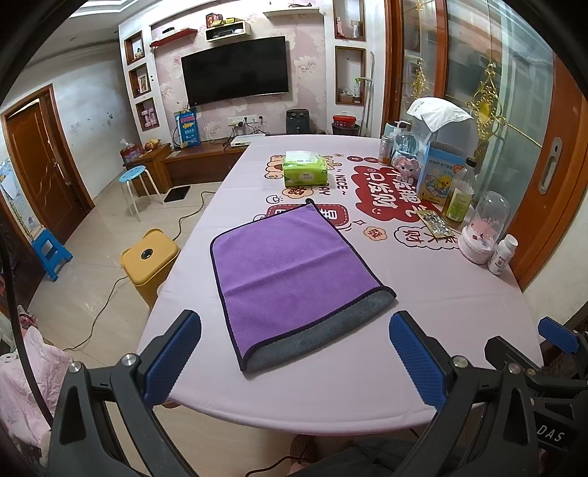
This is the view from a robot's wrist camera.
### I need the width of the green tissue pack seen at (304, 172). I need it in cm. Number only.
13.6

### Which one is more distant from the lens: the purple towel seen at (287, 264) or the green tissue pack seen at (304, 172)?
green tissue pack

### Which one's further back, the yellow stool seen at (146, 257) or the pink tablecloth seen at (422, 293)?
yellow stool

